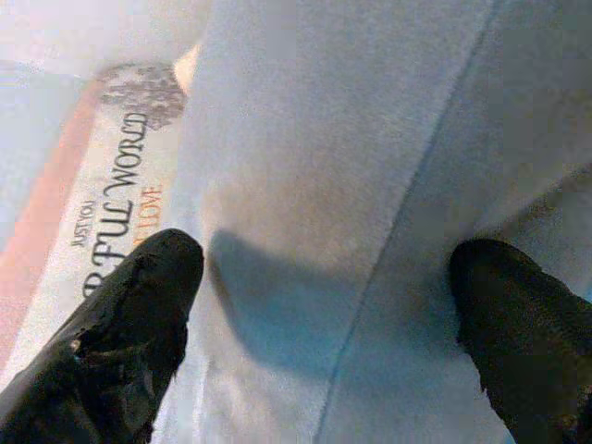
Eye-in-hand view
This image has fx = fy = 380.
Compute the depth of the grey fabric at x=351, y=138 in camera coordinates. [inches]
2.9 inches
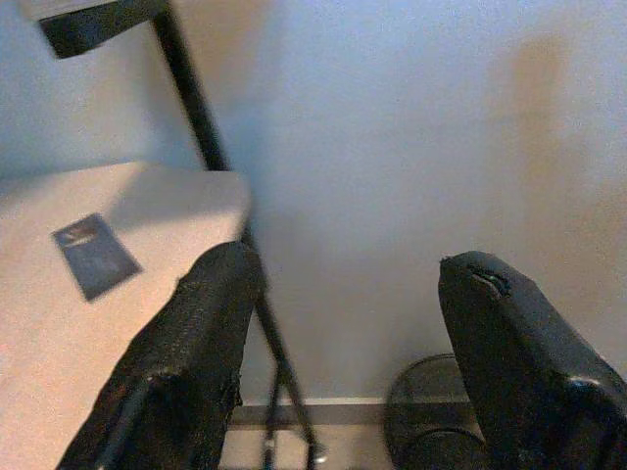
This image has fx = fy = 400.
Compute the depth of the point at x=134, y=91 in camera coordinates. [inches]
15.4 inches
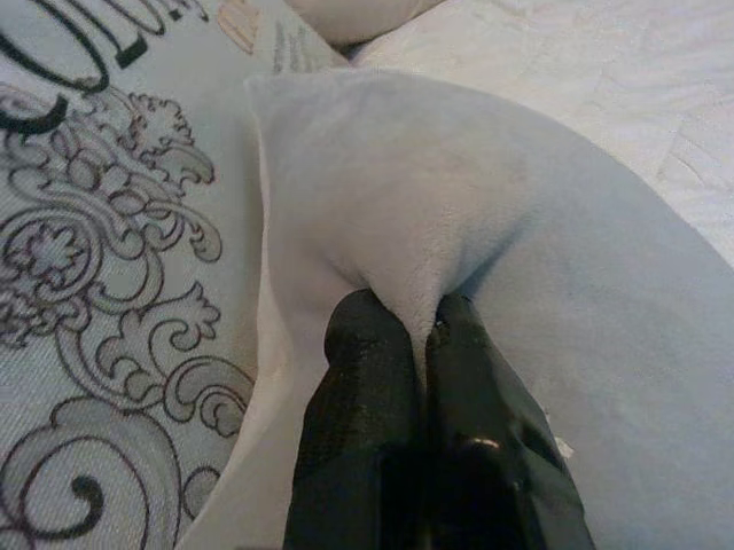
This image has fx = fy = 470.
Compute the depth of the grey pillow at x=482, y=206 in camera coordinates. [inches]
3.9 inches
